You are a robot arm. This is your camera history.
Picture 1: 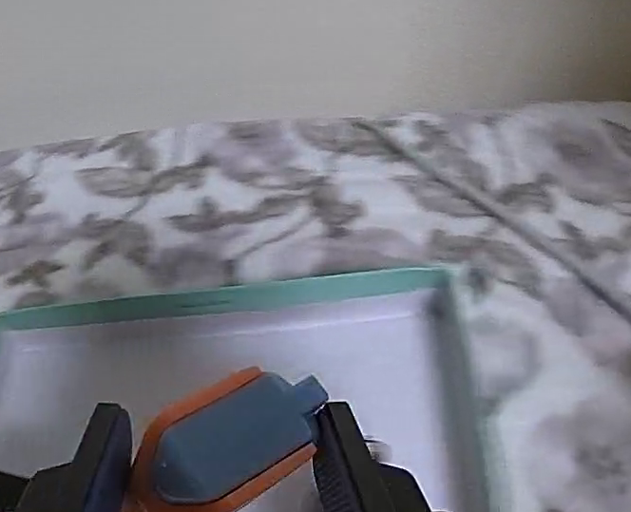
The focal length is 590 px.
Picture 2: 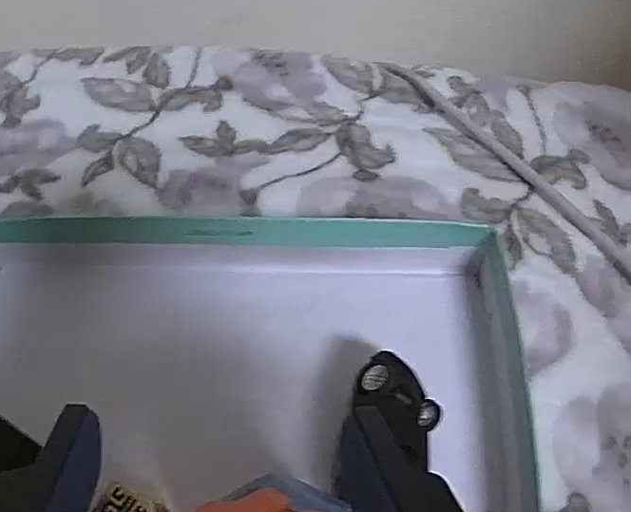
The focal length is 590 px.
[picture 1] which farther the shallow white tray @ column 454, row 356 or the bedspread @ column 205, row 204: bedspread
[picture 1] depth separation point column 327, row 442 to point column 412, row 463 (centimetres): 11.8
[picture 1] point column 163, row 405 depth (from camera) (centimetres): 25.3
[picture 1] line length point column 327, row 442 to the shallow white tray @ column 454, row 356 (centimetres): 15.3
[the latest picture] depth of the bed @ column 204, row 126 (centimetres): 30.7
